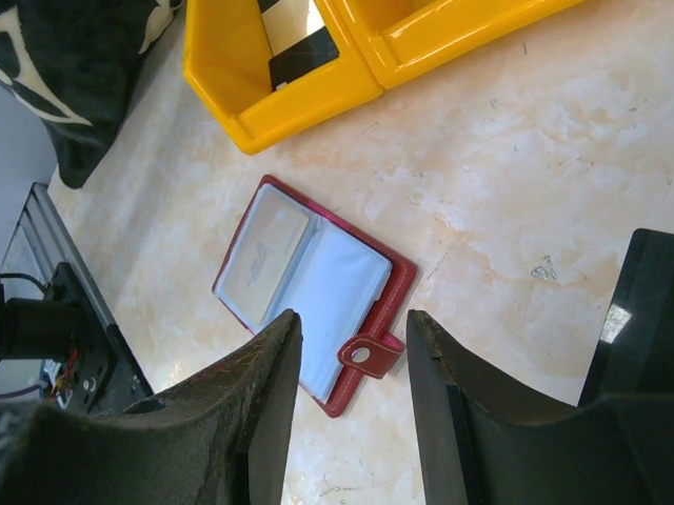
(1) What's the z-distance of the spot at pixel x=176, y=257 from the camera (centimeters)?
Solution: The camera is 42.2 cm from the spot at pixel x=176, y=257.
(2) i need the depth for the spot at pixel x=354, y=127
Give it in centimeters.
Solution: Its depth is about 30.4 cm.
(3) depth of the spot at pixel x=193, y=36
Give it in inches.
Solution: It's about 12.1 in away.
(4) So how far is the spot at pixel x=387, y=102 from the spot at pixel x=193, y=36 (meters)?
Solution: That's roughly 0.136 m.
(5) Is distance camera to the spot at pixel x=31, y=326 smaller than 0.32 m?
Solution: No.
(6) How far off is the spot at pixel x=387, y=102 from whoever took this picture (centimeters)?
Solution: The spot at pixel x=387, y=102 sits about 28.9 cm away.
